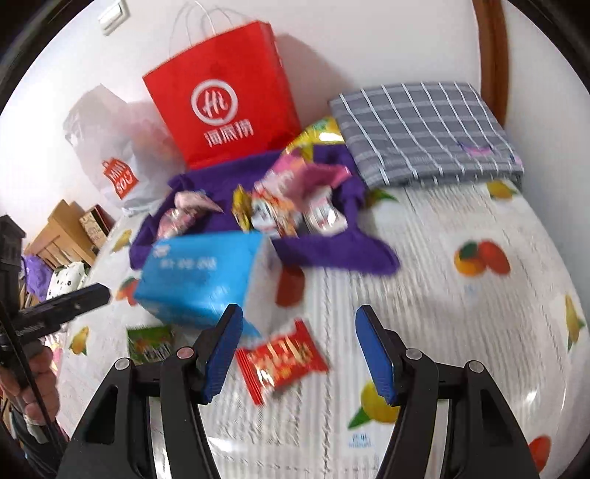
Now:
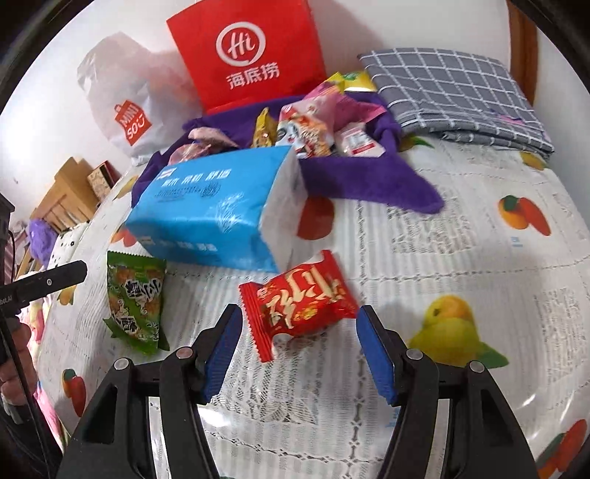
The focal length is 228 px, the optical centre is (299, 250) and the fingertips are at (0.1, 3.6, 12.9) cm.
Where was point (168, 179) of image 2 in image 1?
[165, 260]
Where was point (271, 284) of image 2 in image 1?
[257, 350]
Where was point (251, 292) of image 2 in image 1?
[243, 355]
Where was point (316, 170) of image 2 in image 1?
[287, 247]
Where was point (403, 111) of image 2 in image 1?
[369, 165]
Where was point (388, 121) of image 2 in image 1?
[352, 187]
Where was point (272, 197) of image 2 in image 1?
[251, 286]
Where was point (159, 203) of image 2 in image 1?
[163, 285]
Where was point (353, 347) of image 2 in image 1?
[321, 392]
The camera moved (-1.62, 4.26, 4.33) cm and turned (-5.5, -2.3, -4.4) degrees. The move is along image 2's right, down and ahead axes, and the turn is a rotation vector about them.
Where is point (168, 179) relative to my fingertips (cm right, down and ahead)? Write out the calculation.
Same point in image 1: (165, 260)
Lens distortion: too large to triangulate
Depth ≈ 17.6 cm
Right of the camera ≈ -12.1 cm
Down from the camera ≈ -6.5 cm
Offset = (right, down, depth) - fingertips = (-12.1, -6.5, 17.6) - (0.1, 3.6, 12.9) = (-12.2, -10.1, 4.7) cm
Would the fingertips close on that exact spot? no
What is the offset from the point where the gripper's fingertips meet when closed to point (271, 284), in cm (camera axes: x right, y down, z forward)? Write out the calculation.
Same point in image 1: (257, 350)
Lens distortion: too large to triangulate
Depth ≈ 13.7 cm
Right of the camera = (x - centre x) · depth / focal length = (271 - 299) · 13.7 / 228 = -1.7 cm
Down from the camera = (y - centre y) · depth / focal length = (284 - 250) · 13.7 / 228 = 2.0 cm
Offset = (right, down, depth) - fingertips = (-1.7, 2.0, 13.7) - (0.1, 3.6, 12.9) = (-1.8, -1.6, 0.8) cm
Would the fingertips close on that exact spot? maybe
